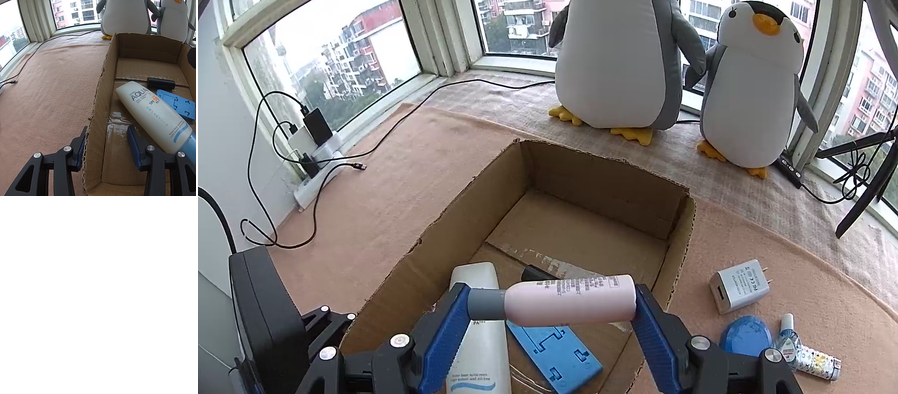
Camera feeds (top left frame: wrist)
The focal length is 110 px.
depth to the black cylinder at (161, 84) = 0.15 metres
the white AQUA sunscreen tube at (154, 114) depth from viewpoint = 0.10 metres
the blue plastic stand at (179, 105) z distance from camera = 0.12 metres
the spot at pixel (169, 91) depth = 0.15 metres
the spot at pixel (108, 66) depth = 0.14 metres
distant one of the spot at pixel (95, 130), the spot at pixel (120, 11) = The spot at pixel (120, 11)
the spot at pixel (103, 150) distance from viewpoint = 0.11 metres
